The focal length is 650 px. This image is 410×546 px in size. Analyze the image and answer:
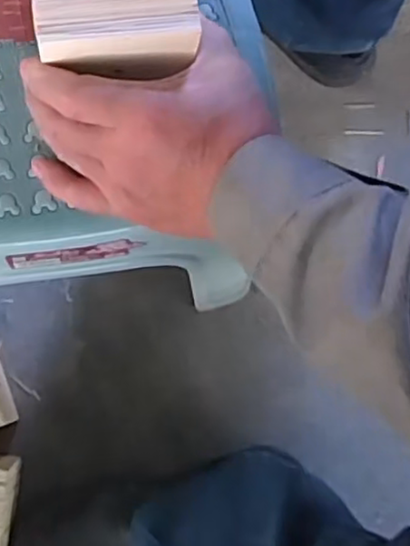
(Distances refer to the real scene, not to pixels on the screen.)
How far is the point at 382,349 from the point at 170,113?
15.5 centimetres

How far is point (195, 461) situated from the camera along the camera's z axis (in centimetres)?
66.5

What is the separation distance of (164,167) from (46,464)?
403 mm

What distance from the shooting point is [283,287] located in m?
0.339

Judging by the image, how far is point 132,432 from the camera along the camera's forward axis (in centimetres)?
67.5

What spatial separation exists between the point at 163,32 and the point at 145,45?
0.015 m

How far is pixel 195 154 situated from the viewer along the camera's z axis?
0.355m

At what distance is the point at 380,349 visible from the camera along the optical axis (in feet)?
0.961

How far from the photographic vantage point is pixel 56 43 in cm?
33.4

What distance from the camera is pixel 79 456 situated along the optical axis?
0.658 meters

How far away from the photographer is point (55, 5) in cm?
33.4

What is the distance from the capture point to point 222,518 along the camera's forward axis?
53.7 cm

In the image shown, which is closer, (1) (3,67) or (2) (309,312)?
(2) (309,312)

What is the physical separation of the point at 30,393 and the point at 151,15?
0.457 m

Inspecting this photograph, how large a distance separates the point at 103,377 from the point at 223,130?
0.410 m

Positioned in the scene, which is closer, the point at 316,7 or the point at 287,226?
the point at 287,226

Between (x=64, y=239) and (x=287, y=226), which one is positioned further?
(x=64, y=239)

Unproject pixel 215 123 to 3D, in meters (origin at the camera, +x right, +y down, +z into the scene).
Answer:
(0.005, -0.082, 0.355)

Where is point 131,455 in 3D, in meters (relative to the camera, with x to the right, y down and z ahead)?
(-0.075, 0.170, 0.661)

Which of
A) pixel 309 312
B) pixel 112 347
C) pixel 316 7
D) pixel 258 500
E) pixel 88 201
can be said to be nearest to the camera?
pixel 309 312

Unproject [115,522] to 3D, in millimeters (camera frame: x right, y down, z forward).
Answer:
(-85, 219, 628)

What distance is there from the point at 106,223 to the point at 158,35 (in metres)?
0.129

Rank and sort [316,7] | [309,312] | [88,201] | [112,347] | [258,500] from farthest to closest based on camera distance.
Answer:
[112,347]
[316,7]
[258,500]
[88,201]
[309,312]
